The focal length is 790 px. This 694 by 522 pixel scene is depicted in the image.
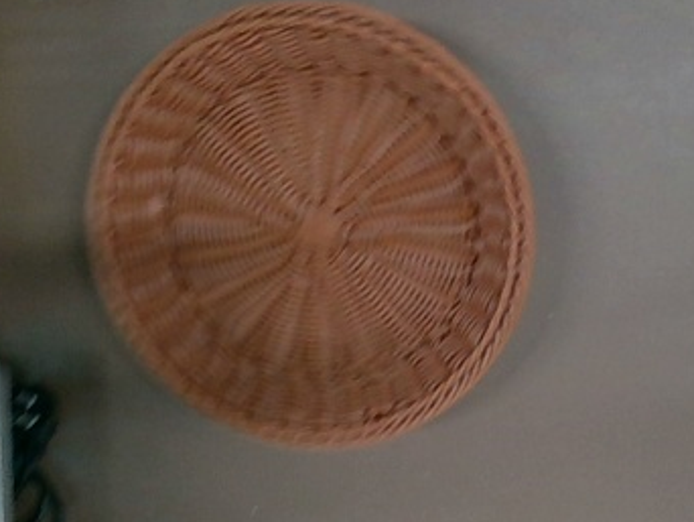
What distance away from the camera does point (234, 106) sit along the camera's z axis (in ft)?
1.845

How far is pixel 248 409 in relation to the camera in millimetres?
566

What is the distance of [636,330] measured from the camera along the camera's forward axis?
55.6 centimetres

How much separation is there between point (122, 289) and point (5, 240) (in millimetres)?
116

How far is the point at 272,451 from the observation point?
0.612m

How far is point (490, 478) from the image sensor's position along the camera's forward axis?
59.1 cm

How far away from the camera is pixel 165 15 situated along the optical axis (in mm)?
569

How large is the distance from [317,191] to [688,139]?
26.2 centimetres

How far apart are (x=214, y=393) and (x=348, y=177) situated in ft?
0.583

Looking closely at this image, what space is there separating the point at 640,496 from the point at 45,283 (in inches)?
18.75

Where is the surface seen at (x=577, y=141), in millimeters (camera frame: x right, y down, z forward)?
(161, -84, 541)

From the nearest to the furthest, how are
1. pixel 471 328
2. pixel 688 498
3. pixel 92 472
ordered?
pixel 471 328 → pixel 688 498 → pixel 92 472

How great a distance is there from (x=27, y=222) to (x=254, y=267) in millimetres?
168

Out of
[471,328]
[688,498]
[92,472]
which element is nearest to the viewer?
[471,328]

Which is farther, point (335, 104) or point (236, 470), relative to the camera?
point (236, 470)

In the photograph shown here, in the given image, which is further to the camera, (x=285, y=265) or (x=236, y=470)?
(x=236, y=470)

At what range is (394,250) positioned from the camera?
1.843ft

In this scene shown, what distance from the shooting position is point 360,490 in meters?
0.608

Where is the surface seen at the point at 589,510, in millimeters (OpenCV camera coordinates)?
(189, 195, 584)

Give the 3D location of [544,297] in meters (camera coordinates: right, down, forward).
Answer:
(0.144, 0.027, 0.562)

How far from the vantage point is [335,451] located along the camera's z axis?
60.5cm

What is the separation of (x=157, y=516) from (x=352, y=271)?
25.7 centimetres

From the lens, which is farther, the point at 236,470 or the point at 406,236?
the point at 236,470
